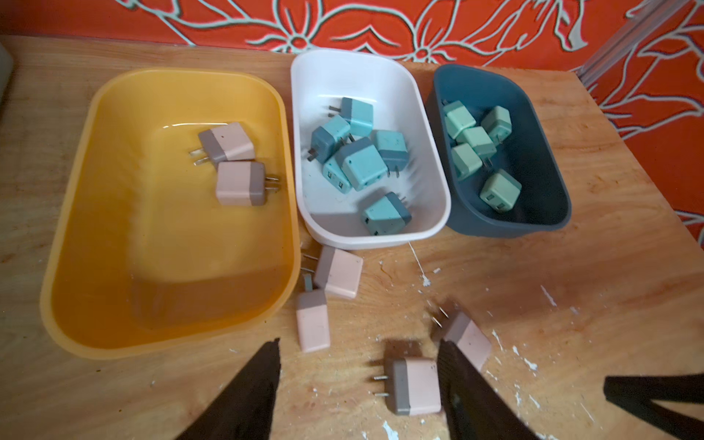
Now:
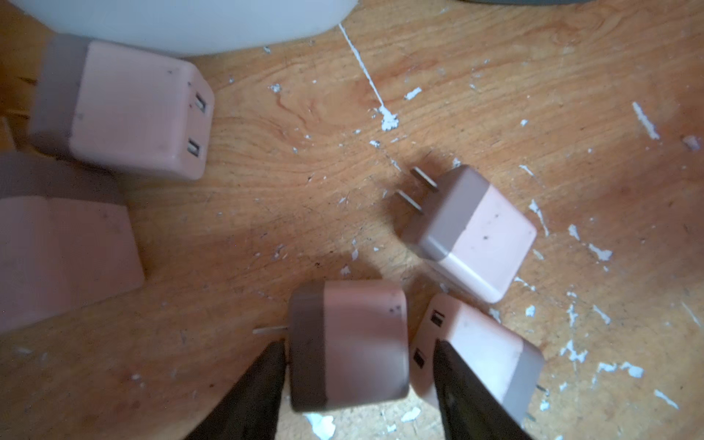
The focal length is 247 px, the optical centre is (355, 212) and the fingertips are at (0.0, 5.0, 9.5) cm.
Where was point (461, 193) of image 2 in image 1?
[458, 322]
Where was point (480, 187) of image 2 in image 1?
[466, 321]
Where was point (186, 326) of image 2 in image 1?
[337, 368]
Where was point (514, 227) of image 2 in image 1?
[482, 341]
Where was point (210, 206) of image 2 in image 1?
[351, 312]
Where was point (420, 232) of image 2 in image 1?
[441, 337]
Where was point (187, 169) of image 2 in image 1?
[354, 296]
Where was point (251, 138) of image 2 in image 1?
[369, 283]
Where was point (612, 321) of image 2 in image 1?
[540, 407]
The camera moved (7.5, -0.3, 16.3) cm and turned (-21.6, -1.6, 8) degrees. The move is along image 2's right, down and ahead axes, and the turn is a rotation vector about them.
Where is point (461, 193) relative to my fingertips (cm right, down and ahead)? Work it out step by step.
Match in image 1: (458, 322)
Lens distortion: small, but non-square pixels can throw off triangulation
Depth ≈ 10.4 cm
Right of the camera = (x - centre x) · depth / focal length = (461 - 355) · 10.4 / 247 = 4.5 cm
Down from the camera = (y - centre y) · depth / focal length = (193 - 212) · 10.4 / 247 = -0.8 cm
From the fingertips = (right, down, depth) - fingertips = (4.5, -0.8, 10.4) - (0.0, 5.0, 9.5) = (4.5, -5.8, 0.9) cm
Between the fingers? no
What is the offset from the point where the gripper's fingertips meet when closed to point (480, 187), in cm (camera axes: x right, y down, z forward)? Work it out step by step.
Match in image 1: (466, 321)
Lens distortion: small, but non-square pixels can throw off triangulation
Depth ≈ 10.5 cm
Right of the camera = (x - centre x) · depth / focal length = (480 - 355) · 10.5 / 247 = 5.3 cm
Down from the camera = (y - centre y) · depth / focal length = (187 - 212) · 10.5 / 247 = -1.1 cm
From the fingertips = (right, down, depth) - fingertips = (5.3, -1.1, 10.5) - (0.0, 5.0, 9.5) = (5.3, -6.1, 1.0) cm
Between the fingers? no
